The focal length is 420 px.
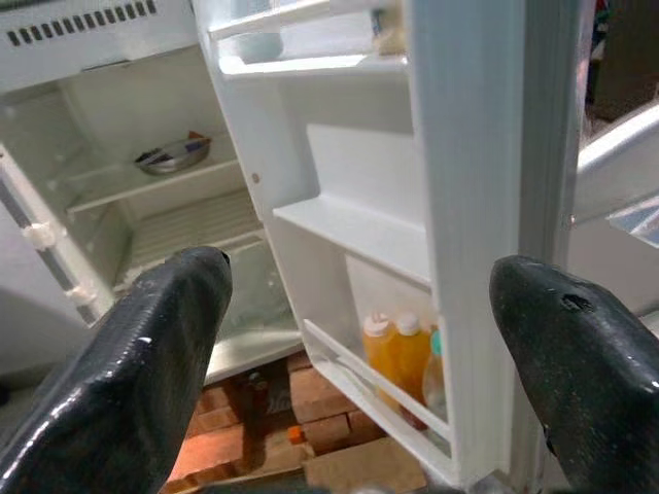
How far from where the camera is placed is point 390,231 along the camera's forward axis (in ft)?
1.591

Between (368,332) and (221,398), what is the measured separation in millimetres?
486

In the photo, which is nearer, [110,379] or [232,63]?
[110,379]

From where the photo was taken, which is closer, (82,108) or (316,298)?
(316,298)

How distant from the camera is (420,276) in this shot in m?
0.410

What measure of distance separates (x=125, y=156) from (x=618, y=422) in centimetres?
98.7

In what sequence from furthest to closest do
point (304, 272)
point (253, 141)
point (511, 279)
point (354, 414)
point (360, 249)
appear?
point (354, 414)
point (304, 272)
point (253, 141)
point (360, 249)
point (511, 279)

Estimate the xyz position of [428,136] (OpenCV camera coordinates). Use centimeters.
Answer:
(6.9, -7.8, 29.8)

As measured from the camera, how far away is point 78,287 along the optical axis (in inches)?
28.18

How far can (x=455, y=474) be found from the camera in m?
0.522

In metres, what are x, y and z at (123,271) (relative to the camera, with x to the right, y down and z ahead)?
(-0.421, 0.051, 0.842)

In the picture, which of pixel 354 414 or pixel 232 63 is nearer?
pixel 232 63

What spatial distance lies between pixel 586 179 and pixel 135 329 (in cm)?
40.4

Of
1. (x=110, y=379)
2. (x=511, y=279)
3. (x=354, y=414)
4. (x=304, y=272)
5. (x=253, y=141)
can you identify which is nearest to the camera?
(x=110, y=379)

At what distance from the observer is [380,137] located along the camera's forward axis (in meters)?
0.440

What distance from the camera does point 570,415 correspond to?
72 millimetres

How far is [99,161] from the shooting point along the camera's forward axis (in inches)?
35.37

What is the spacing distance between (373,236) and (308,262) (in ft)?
0.644

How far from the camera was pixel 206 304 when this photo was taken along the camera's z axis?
0.087 metres

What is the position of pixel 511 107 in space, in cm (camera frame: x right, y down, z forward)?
(13.0, -10.0, 30.1)

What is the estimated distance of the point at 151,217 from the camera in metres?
1.005

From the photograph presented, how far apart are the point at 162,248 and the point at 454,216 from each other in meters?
0.707

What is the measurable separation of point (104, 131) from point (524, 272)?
1.021 m
